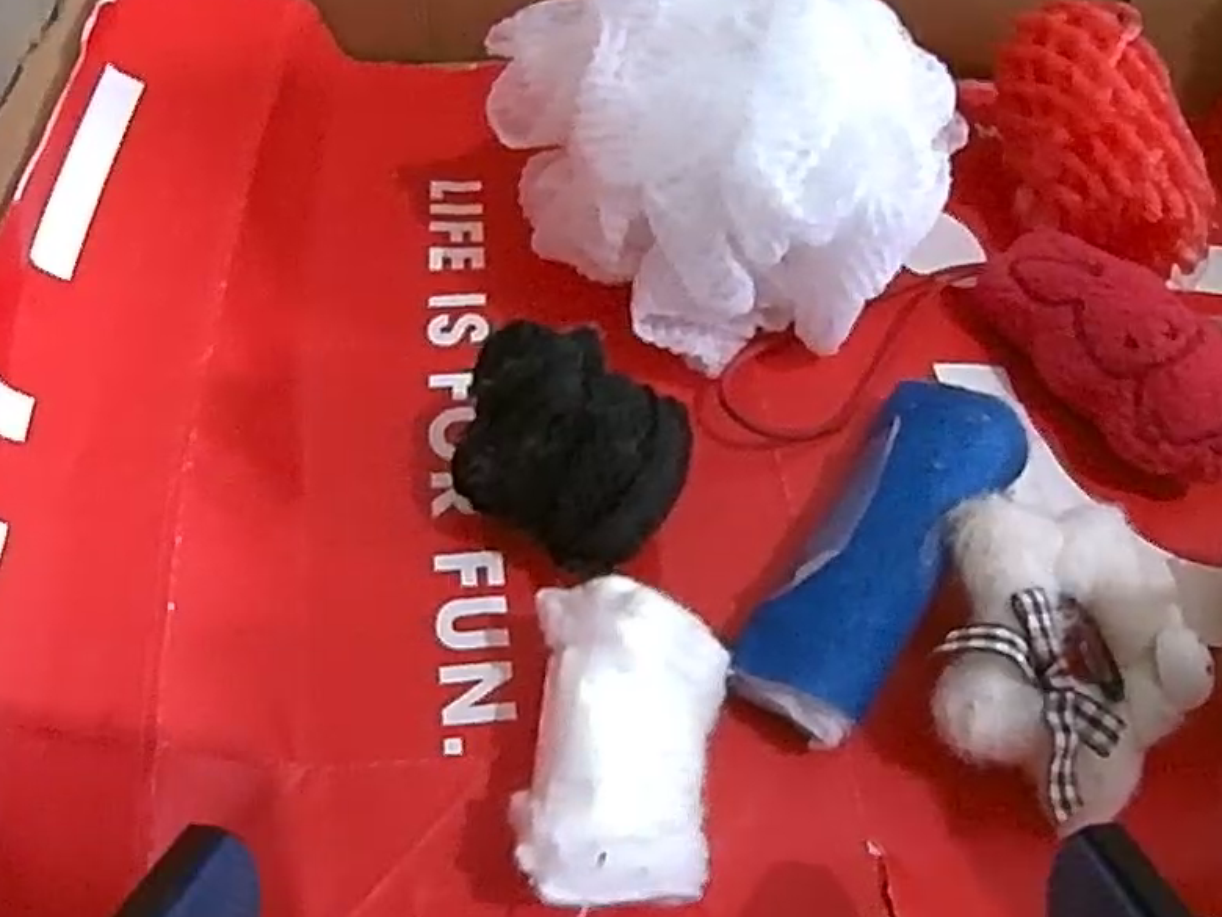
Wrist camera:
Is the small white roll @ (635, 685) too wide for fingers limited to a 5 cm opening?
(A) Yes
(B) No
(B)

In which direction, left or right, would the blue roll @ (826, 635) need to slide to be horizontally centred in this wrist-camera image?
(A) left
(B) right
(A)

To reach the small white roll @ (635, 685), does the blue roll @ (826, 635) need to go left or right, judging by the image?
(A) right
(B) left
(B)

